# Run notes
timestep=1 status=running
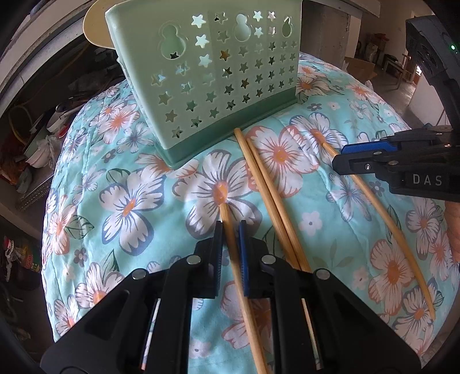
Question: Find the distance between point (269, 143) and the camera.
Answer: 15.9 cm

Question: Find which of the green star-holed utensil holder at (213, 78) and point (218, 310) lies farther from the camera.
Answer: the green star-holed utensil holder at (213, 78)

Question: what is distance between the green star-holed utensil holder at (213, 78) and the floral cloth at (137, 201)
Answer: 11.8 cm

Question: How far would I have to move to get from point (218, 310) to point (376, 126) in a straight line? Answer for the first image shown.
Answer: 26.6 cm

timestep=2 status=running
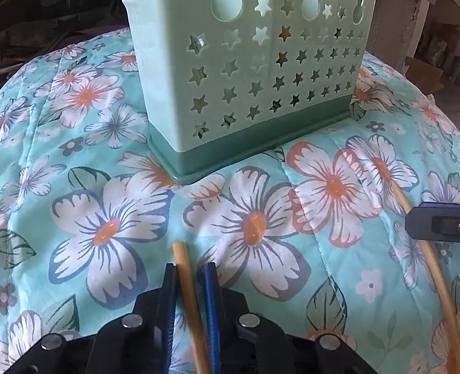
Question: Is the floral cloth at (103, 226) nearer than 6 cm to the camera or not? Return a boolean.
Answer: false

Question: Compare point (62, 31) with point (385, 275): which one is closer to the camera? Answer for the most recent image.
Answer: point (385, 275)

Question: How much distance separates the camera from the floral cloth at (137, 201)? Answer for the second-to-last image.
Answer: 13.3 cm

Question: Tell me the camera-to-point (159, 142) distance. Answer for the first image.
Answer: 14.6 cm

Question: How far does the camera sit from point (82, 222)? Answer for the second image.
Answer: 12.6 cm

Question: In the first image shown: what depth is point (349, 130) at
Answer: 15.9 cm

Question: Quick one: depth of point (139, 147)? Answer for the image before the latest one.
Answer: 16.9 cm

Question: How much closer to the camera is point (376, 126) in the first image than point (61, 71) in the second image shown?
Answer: 6.4 cm

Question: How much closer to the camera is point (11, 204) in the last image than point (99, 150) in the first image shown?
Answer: 4.9 cm

